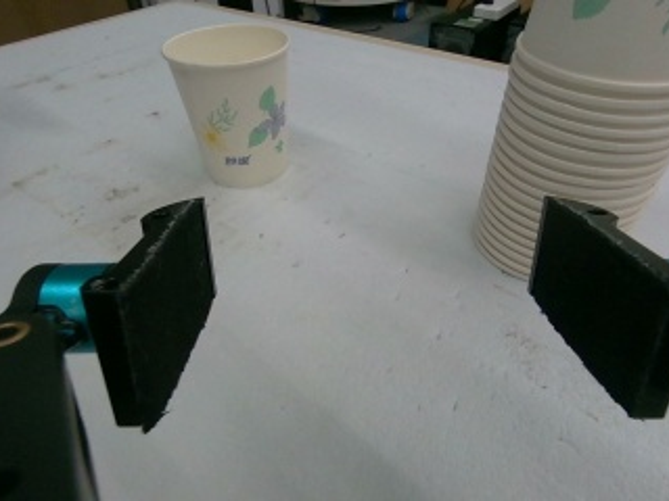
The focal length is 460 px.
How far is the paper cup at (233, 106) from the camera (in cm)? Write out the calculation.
Actual size ≈ 5.6 cm
Edges: (185, 106), (285, 106)
Size in the image = 285 - 185 = 100 px
Distance = focal length × actual size / size in the image = 460 × 5.6 / 100 = 25.8 cm
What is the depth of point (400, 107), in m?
0.37
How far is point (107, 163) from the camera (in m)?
0.32
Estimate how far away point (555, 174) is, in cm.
18.2
